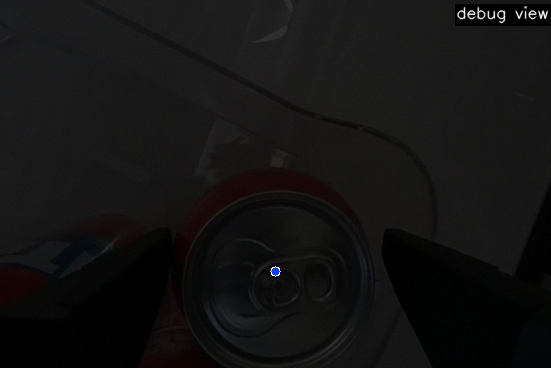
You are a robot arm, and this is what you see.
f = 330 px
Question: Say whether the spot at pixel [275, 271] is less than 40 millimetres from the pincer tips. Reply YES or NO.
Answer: YES

